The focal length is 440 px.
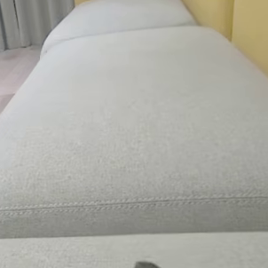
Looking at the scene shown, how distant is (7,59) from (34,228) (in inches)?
111.29

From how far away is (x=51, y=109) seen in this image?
31.30 inches

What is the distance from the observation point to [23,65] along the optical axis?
9.707 feet

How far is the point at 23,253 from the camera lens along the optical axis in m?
0.38

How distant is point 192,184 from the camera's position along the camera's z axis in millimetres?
552

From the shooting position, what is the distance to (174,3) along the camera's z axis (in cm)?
208.2

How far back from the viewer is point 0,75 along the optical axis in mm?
2735

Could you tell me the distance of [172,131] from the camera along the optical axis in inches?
25.81

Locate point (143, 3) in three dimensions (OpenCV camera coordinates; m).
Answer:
(0.024, -0.553, 2.150)

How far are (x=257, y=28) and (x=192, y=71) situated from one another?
0.34 metres

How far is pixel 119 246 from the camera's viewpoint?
1.276ft

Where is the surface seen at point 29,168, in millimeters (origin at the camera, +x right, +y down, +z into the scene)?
(-139, 44, 592)

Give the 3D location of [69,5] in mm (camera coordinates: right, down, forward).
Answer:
(-489, -926, 3511)

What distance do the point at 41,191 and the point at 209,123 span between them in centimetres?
26.3

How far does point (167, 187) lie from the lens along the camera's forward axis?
55.1 centimetres

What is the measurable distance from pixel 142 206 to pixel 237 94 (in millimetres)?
336

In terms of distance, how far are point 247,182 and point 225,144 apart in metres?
0.08
